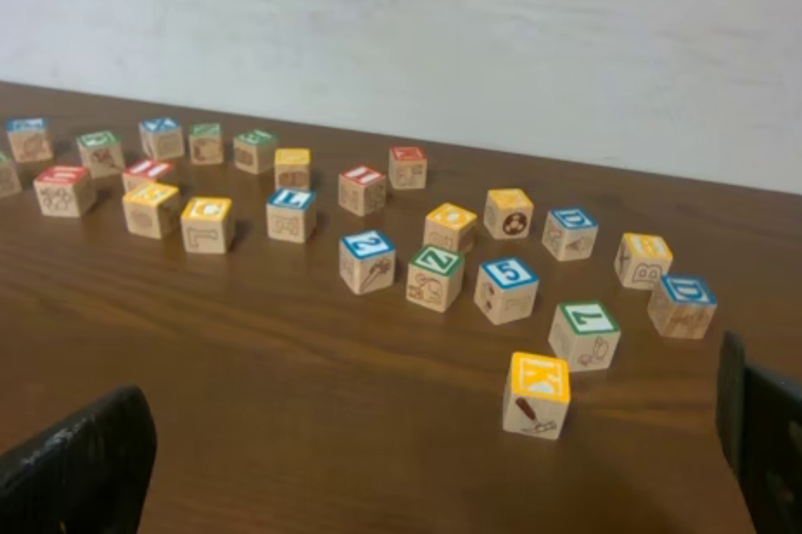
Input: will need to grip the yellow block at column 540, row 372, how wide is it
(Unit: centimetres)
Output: 3.0 cm
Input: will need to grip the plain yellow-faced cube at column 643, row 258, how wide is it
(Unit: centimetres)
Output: 3.9 cm
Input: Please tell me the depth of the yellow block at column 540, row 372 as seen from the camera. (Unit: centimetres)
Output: 29.8 cm
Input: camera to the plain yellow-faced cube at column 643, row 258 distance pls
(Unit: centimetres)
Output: 40.9 cm
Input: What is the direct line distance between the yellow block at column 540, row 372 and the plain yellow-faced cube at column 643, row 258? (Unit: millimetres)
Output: 158 mm
